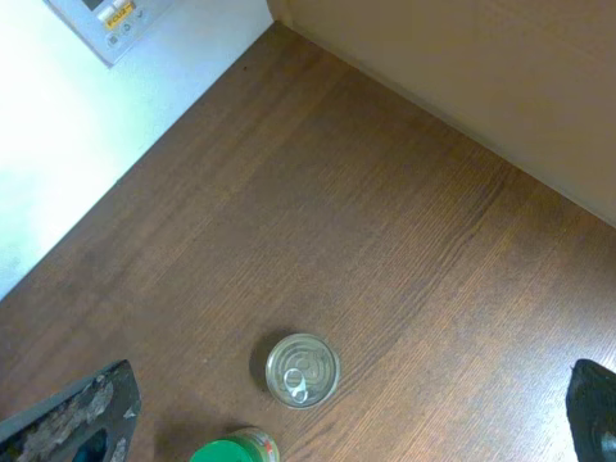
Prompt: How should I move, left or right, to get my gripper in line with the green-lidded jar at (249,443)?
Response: Left

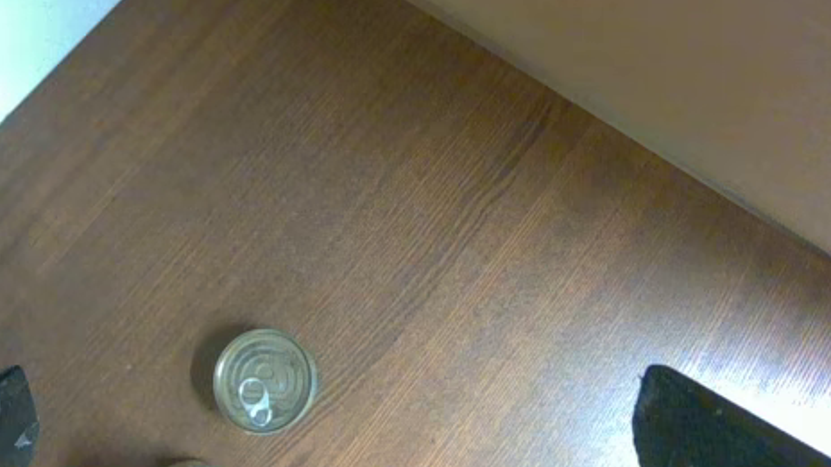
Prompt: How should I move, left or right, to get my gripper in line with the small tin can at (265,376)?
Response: Left

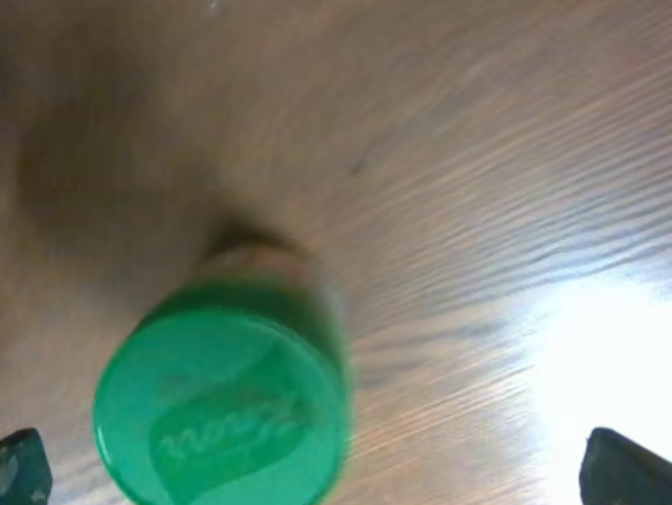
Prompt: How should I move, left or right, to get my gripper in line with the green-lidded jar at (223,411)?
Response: Left

